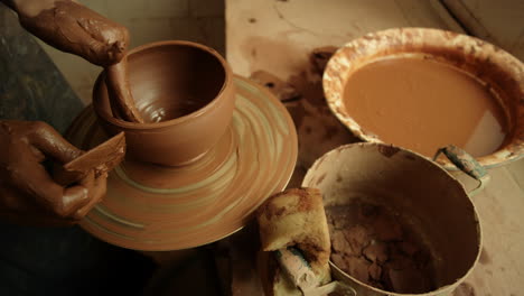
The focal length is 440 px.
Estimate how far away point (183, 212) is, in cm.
51.7
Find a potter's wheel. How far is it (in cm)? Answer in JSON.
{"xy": [197, 184], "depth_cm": 54.2}
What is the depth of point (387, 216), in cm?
58.3
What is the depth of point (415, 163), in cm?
54.2
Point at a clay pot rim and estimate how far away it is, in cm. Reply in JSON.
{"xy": [174, 120], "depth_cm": 48.1}
